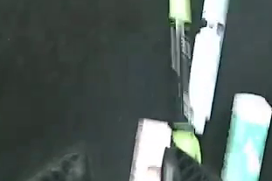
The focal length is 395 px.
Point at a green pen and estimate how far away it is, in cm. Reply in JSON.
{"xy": [180, 32], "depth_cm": 26.6}
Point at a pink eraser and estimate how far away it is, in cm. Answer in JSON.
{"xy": [145, 172], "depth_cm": 24.3}
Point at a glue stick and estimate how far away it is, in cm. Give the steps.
Position in the image: (243, 145)
Opposite edges: (226, 148), (263, 155)
Size in pixels = √((263 - 226)² + (155 - 148)²) = 38 px
Real size ≈ 2.3 cm
Distance from the camera = focal length · real size / size in pixels = 395 · 2.3 / 38 = 23.9 cm
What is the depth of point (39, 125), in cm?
24.6
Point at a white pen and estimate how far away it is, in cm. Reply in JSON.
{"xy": [209, 42], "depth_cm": 26.3}
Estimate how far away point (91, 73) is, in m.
0.26
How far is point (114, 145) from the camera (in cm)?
25.1
